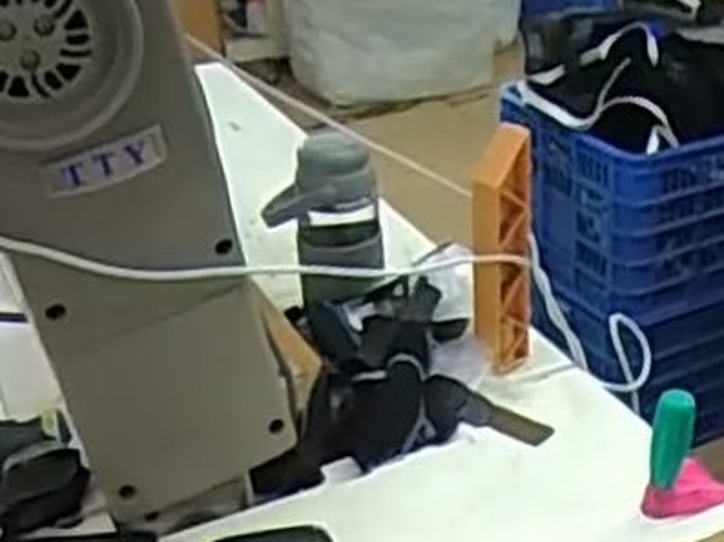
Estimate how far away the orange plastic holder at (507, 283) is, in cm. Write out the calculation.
Edges: (501, 123), (500, 375)
Physical size ≈ 20.2 cm
Size in pixels = sqrt((501 - 500)^2 + (375 - 123)^2) = 252 px
Focal length ≈ 1260 px
Distance from the camera = focal length * physical size / size in pixels = 1260 * 20.2 / 252 = 101.0 cm
